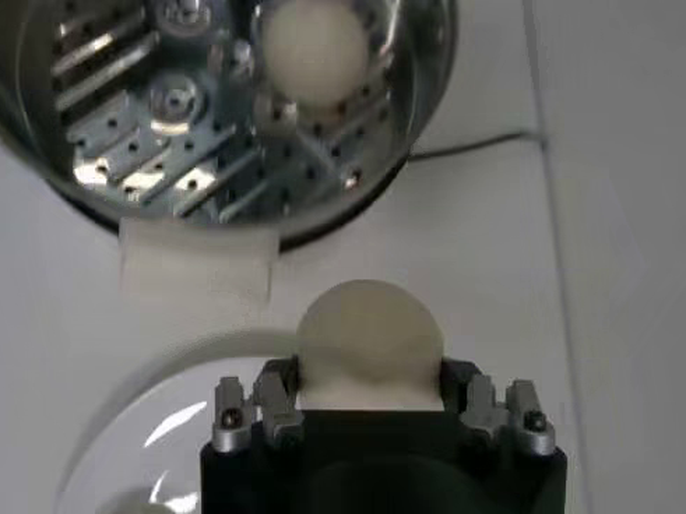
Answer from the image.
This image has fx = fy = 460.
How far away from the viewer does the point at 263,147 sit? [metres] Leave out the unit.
0.323
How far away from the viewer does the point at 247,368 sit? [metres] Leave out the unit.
0.405
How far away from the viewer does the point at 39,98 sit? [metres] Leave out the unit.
0.311
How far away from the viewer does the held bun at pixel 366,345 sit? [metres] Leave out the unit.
0.219
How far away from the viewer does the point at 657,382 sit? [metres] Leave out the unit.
0.373
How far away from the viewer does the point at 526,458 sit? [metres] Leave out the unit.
0.146
